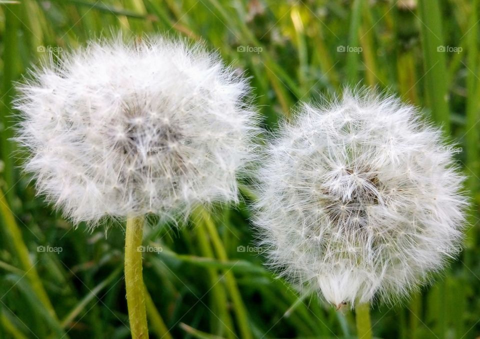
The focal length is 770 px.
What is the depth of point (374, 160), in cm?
15.5
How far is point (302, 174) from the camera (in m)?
0.16
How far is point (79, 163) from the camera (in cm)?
14.9
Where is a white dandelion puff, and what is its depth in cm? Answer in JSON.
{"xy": [136, 129], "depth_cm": 14.6}
